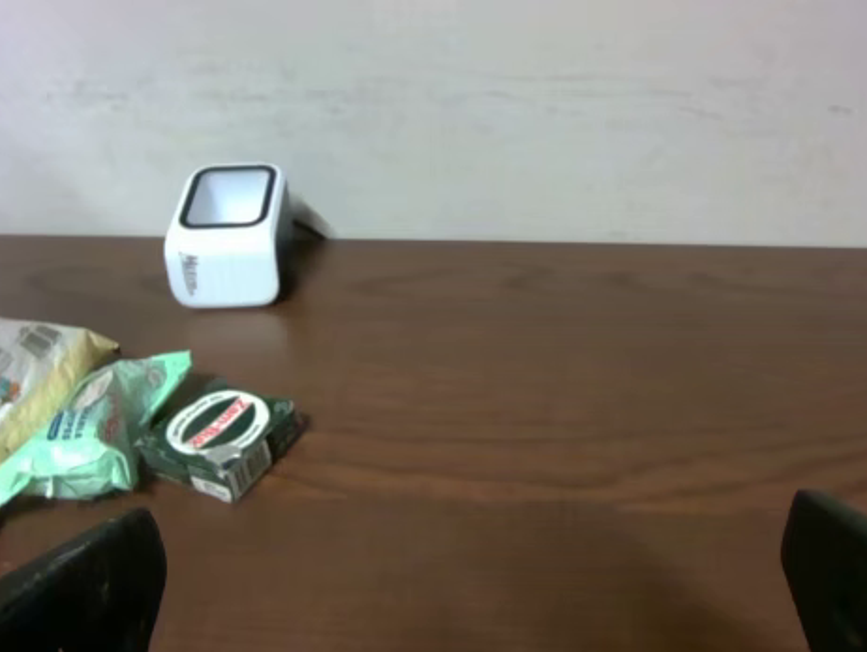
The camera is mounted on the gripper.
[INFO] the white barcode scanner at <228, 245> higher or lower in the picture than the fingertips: Higher
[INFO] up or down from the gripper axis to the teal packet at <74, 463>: Down
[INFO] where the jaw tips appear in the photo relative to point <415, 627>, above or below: Above
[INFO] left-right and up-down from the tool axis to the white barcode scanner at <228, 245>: Left: 18.3 cm, down: 6.0 cm
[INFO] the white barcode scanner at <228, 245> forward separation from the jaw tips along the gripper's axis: 38.3 cm
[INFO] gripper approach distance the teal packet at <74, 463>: 17.7 cm
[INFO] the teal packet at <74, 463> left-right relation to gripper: Left
